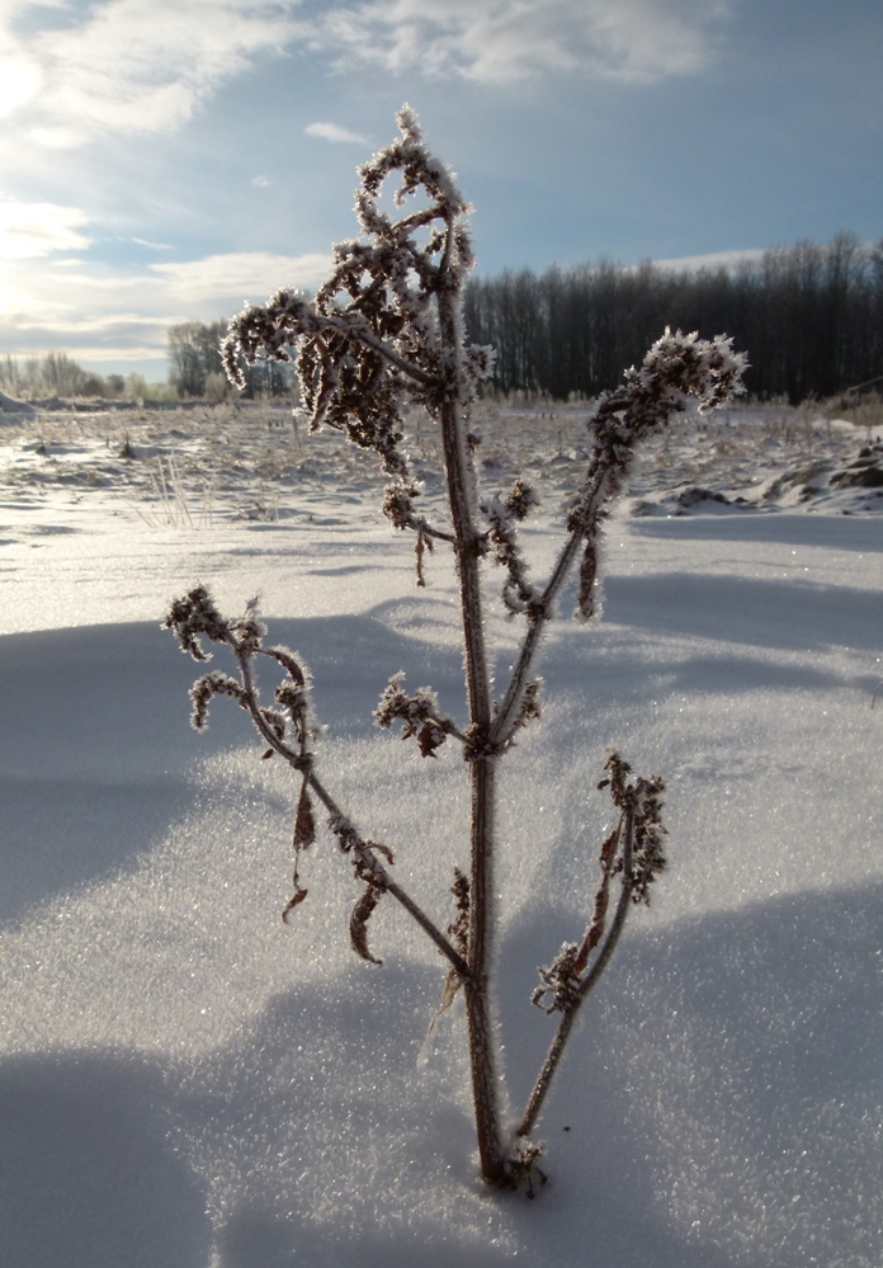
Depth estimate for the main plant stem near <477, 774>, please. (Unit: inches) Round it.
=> 18
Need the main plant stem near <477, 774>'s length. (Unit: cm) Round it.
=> 37
